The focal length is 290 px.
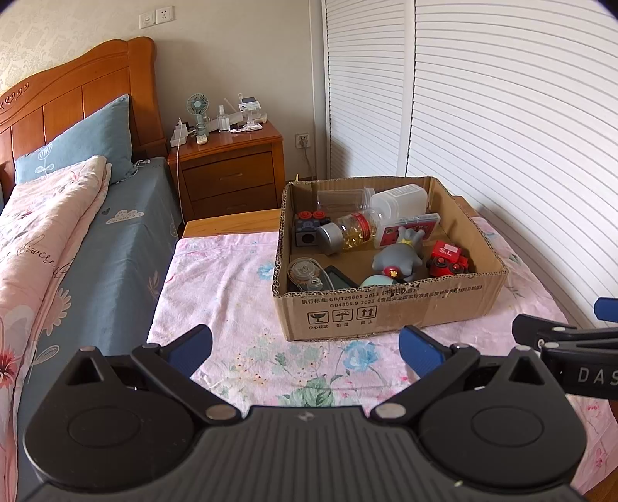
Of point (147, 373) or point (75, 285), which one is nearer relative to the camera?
point (147, 373)

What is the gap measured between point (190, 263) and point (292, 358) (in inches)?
9.07

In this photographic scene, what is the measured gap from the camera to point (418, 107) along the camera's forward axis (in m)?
0.69

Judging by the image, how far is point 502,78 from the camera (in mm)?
387

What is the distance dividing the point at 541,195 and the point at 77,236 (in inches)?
45.01

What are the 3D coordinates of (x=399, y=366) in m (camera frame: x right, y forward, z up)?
(0.098, 0.274, -0.111)

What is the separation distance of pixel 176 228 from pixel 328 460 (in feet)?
3.83

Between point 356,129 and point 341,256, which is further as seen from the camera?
point 356,129

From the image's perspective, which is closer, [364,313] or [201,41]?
[364,313]

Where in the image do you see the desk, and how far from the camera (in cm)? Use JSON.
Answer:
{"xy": [239, 270], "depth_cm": 40.2}

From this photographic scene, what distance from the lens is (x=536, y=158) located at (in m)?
0.39

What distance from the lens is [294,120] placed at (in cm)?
143.9

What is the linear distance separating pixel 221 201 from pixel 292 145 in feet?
1.94

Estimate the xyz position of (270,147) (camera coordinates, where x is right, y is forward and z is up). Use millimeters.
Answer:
(-143, 1101, 455)

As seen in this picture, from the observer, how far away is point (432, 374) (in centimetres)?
7.3

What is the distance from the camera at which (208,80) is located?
1.15 meters

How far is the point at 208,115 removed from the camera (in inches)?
49.22

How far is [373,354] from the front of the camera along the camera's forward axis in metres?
0.29
